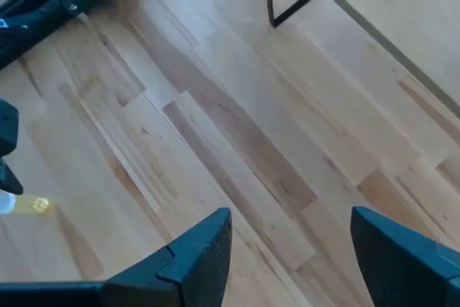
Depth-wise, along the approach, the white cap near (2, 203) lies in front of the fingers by 210 millimetres.
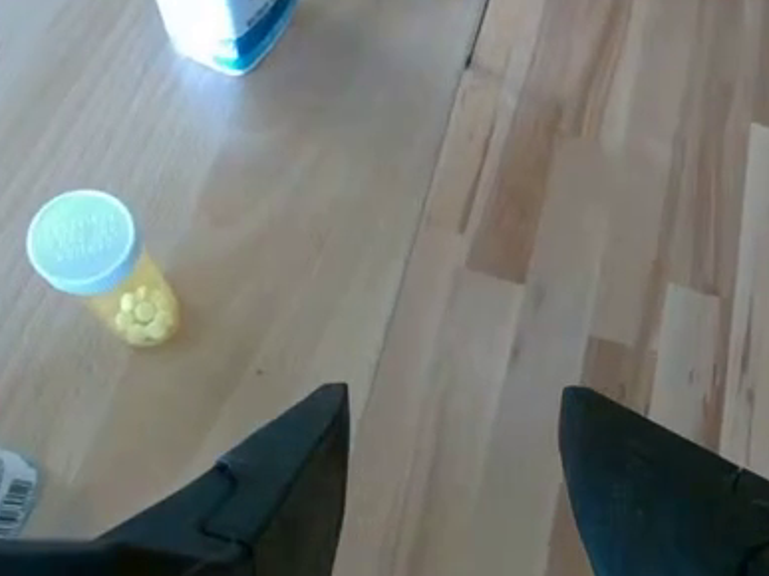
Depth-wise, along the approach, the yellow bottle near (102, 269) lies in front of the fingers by 57 millimetres.
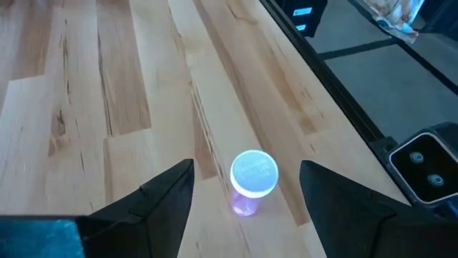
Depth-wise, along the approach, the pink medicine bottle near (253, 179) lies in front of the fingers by 14 millimetres.
